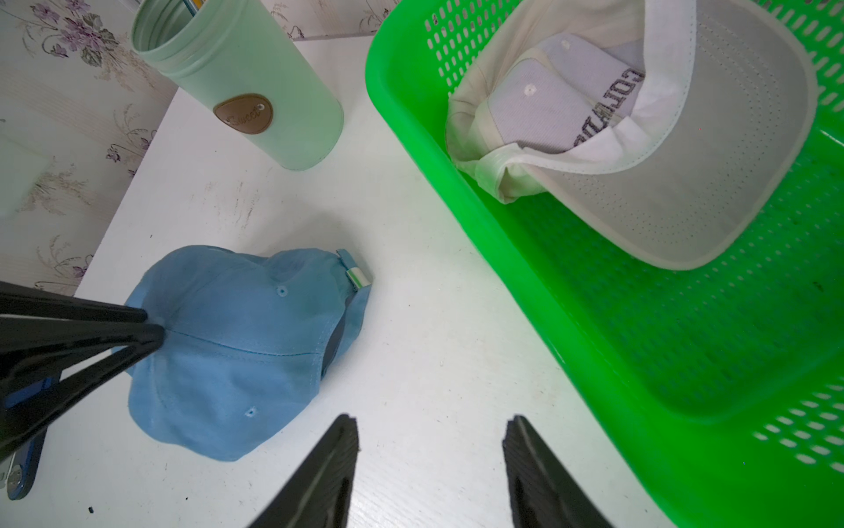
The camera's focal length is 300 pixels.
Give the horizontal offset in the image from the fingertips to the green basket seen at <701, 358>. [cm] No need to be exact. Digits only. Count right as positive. 18
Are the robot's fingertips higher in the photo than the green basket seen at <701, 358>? no
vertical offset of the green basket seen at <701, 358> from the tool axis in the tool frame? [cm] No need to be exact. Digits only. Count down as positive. 5
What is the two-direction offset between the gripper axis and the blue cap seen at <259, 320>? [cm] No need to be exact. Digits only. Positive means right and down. [-11, 3]
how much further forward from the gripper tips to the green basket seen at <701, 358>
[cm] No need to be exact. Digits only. 8
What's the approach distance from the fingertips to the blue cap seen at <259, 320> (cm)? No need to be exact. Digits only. 10
